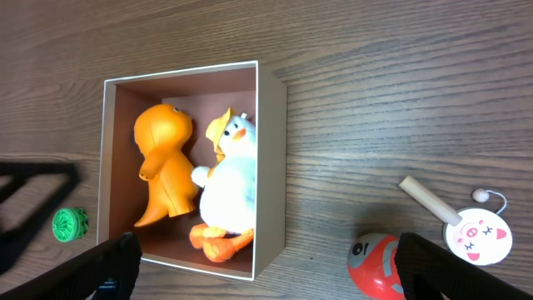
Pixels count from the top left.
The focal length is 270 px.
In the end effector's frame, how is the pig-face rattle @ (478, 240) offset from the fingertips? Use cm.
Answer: right 19.0, down 10.1, forward 11.2
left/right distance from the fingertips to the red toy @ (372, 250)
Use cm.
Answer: right 9.3
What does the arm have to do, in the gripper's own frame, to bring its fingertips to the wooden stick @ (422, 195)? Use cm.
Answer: right 14.7, down 7.2, forward 13.9
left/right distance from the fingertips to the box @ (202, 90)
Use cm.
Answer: left 7.8
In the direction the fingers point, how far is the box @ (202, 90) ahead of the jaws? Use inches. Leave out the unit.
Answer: 10.4
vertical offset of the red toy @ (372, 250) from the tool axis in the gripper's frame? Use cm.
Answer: down 10.5
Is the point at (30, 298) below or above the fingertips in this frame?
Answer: Below
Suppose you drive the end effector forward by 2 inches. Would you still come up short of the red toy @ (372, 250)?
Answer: Yes
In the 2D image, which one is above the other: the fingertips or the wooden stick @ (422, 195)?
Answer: The wooden stick @ (422, 195)
